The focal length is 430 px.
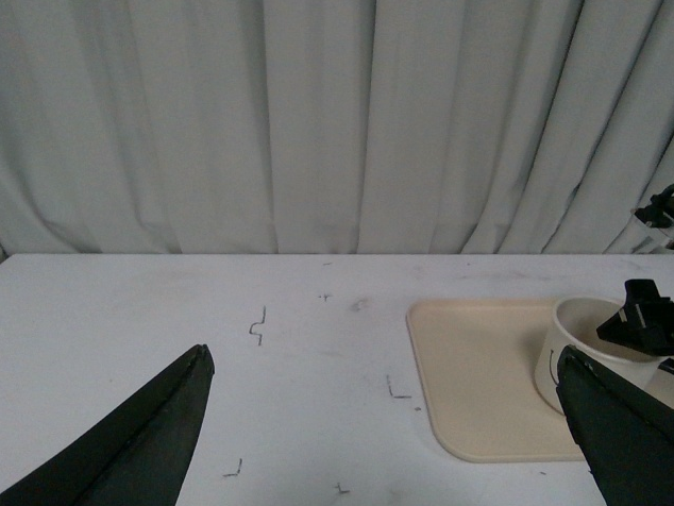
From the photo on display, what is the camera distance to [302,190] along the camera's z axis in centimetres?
56.3

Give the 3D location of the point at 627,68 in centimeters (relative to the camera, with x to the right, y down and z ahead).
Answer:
(33.3, -21.1, 48.4)

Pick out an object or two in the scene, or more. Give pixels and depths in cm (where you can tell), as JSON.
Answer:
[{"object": "mug", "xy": [577, 342]}, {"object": "plate", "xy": [476, 371], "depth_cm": 43.9}]

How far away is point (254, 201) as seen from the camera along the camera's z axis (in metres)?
0.58

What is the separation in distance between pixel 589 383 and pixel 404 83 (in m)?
0.45

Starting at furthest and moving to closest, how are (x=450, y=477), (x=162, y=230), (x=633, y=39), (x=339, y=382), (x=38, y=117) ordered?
(x=162, y=230), (x=38, y=117), (x=633, y=39), (x=339, y=382), (x=450, y=477)

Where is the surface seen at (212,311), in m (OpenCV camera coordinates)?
(-0.154, 0.073, 0.522)

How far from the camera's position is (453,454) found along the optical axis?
0.35 m

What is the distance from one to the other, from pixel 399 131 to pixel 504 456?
1.192ft

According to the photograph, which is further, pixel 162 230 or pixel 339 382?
pixel 162 230

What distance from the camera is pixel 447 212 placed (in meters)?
0.59

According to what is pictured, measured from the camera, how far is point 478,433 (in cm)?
37.3

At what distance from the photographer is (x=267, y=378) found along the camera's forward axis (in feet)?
1.41

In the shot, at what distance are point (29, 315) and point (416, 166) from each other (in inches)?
20.23

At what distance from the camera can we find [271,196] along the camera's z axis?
0.57m

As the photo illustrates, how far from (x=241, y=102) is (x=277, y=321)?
0.26 m

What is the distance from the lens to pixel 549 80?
0.49m

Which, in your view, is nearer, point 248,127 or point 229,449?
point 229,449
